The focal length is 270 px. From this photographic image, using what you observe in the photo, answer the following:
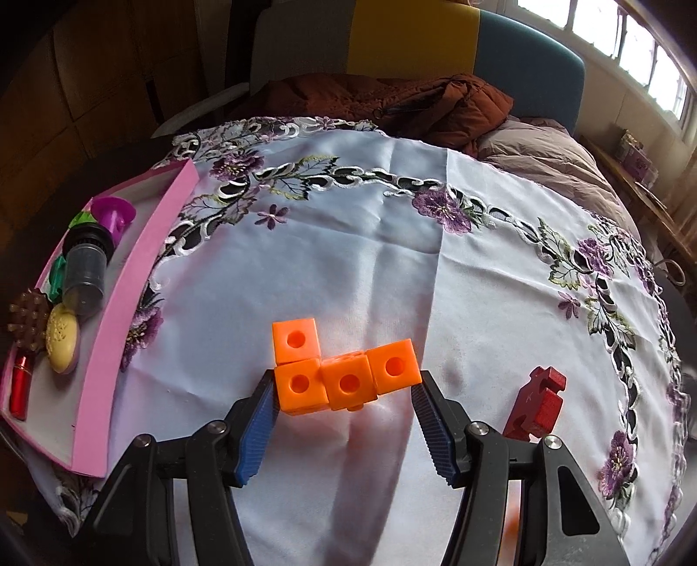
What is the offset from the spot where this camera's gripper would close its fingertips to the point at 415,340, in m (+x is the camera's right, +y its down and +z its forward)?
(0.040, -0.015, 0.025)

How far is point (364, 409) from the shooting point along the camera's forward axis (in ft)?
0.43

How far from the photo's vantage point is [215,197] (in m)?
0.23

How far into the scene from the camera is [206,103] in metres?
0.57

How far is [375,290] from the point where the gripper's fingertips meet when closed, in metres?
0.07

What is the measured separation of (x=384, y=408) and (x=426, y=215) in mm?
164

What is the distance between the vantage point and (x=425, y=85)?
1.473 feet

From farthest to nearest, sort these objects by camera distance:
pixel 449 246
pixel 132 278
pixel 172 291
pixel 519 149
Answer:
pixel 519 149 > pixel 449 246 > pixel 172 291 > pixel 132 278

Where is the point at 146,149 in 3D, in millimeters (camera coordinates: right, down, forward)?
(-397, -307, 351)

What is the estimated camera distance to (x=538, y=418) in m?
0.10

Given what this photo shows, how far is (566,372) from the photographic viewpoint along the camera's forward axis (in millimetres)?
144

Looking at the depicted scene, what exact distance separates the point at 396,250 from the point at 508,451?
0.510 feet

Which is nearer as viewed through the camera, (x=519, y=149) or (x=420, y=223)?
(x=420, y=223)

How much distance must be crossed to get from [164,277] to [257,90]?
3.075 ft

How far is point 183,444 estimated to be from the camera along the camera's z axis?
2.69 inches

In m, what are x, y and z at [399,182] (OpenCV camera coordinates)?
(0.051, -0.120, 0.240)

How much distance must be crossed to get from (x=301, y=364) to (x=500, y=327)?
0.448 ft

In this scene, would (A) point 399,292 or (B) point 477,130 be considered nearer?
(A) point 399,292

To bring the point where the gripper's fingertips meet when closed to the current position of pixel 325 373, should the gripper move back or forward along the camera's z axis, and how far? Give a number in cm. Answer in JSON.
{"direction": "back", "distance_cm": 2.5}

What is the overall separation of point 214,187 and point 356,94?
502 mm

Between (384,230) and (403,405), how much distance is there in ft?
0.43

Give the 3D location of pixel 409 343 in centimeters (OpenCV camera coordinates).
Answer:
(2.6, 1.6, 10.8)

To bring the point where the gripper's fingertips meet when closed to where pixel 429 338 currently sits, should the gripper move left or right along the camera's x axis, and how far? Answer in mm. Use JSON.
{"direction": "right", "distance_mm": 49}

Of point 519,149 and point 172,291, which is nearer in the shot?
point 172,291

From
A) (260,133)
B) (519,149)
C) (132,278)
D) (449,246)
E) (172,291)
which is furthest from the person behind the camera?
(519,149)

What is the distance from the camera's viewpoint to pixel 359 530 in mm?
96

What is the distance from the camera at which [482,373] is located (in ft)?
0.47
